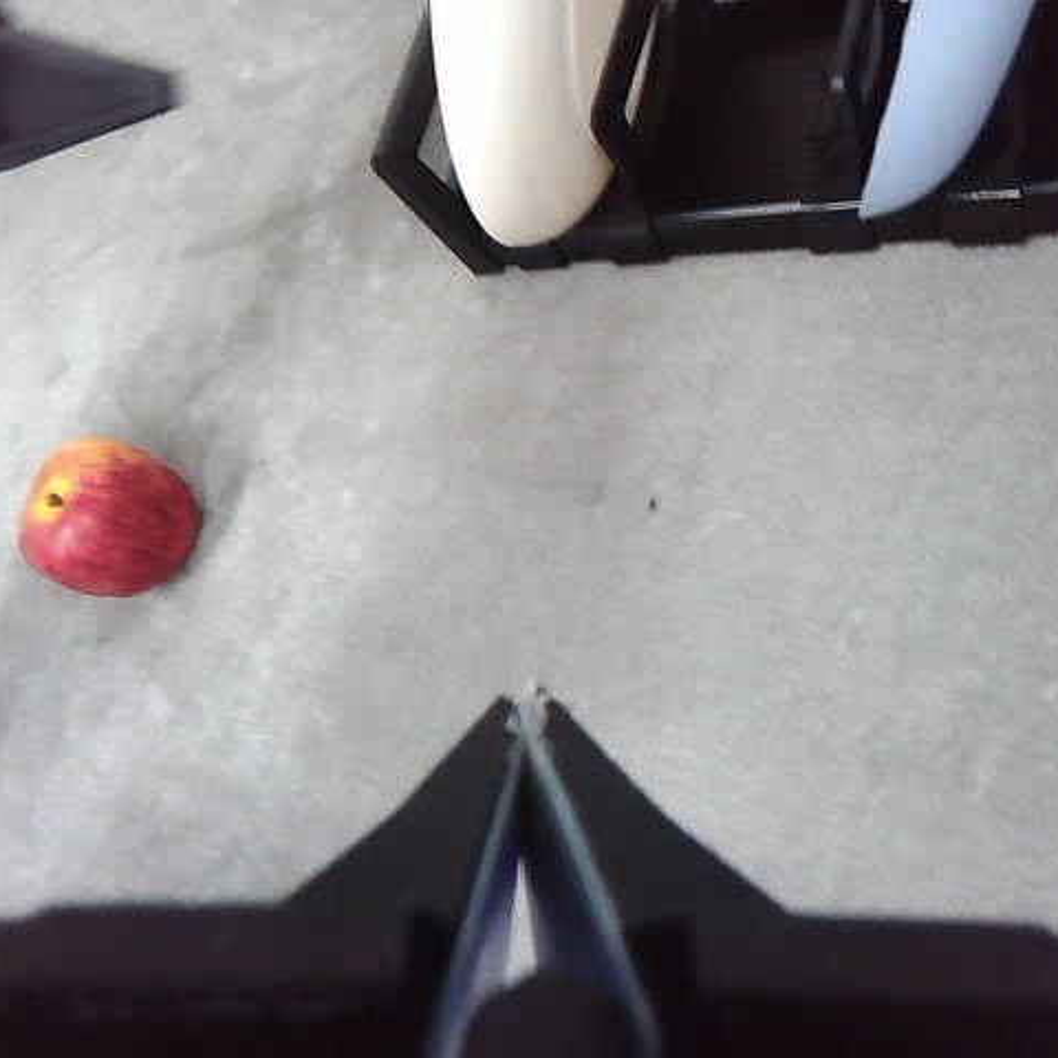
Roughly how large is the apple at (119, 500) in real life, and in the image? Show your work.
Physical size ≈ 7.0 cm
Edges: (75, 590), (144, 452)
Size in pixels = √((144 − 75)² + (590 − 452)²) = 154 px
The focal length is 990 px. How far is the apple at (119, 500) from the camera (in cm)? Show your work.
Depth = focal length × physical size ÷ size in pixels = 990 × 7.0 ÷ 154 = 45.0 cm
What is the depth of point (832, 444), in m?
0.346
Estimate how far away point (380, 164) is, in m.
0.406
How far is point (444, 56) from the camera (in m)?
0.294
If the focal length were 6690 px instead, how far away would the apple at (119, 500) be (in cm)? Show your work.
Depth = focal length × physical size ÷ size in pixels = 6690 × 7.0 ÷ 154 = 304.1 cm
